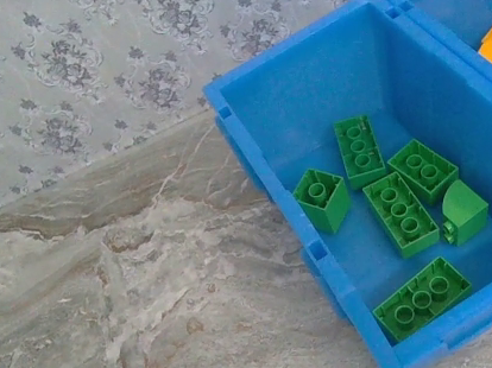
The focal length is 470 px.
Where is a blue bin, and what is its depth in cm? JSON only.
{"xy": [390, 58], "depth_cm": 37.2}
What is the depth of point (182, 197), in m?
0.451
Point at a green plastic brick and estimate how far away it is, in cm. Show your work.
Pixel: (411, 228)
Endpoints: (384, 225), (420, 202)
Size in pixels = sqrt((420 - 384)^2 + (225 - 202)^2) = 43 px
Physical size ≈ 3.3 cm
Depth = focal length * physical size / size in pixels = 470 * 3.3 / 43 = 36.1 cm
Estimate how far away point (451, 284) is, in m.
0.332
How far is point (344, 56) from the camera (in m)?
0.372
